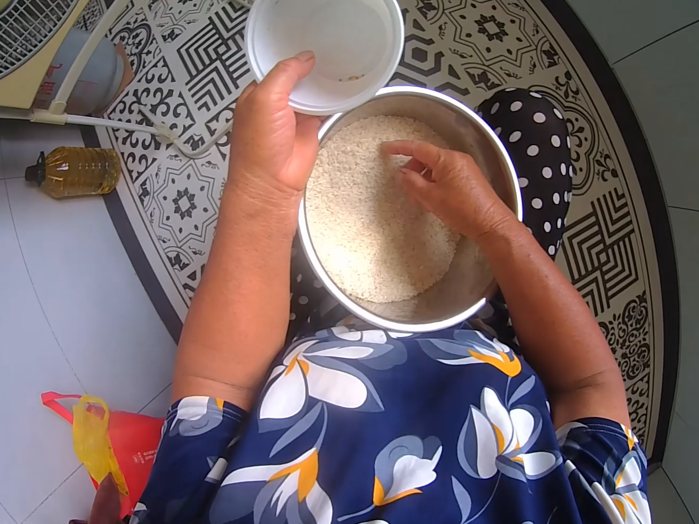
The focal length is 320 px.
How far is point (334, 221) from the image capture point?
34.8 centimetres

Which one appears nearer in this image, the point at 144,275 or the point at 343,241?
the point at 343,241

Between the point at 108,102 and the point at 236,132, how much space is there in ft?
3.392

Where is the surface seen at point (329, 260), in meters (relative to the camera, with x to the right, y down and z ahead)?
(-0.022, -0.002, 0.355)

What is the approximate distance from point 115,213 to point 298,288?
87.8 centimetres

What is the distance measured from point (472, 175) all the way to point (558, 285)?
0.128m

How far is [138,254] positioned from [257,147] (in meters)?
0.919

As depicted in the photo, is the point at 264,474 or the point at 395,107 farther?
the point at 395,107

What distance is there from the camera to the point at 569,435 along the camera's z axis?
7.29 inches

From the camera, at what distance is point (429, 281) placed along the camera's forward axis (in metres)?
0.398

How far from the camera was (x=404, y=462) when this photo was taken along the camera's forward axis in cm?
18.2

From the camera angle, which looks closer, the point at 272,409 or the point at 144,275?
the point at 272,409

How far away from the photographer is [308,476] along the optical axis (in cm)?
17.1

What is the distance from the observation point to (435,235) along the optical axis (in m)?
0.409

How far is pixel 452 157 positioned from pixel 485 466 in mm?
257

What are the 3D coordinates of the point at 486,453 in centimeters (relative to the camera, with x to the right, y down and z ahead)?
(9.5, 12.7, 17.3)

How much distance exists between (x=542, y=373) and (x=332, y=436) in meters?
0.200

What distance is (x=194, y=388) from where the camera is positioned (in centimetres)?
23.1

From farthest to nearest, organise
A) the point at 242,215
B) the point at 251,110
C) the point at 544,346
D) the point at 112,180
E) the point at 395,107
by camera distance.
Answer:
the point at 112,180, the point at 395,107, the point at 544,346, the point at 242,215, the point at 251,110

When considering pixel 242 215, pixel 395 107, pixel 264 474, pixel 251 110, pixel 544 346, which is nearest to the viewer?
pixel 264 474

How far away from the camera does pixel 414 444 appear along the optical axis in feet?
0.635

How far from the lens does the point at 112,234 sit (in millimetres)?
859

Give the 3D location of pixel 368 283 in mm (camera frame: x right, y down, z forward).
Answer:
(22, 24, 373)
